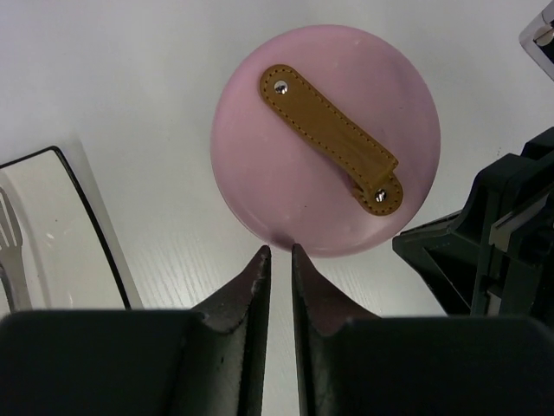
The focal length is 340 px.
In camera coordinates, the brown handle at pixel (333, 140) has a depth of 0.143 metres.
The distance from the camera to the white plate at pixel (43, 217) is 0.276 metres.
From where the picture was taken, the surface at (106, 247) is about 0.281 metres away.
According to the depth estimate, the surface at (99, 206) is 0.291 metres from the camera.
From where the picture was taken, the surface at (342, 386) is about 0.047 metres away.
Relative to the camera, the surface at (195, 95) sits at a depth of 0.299 metres.
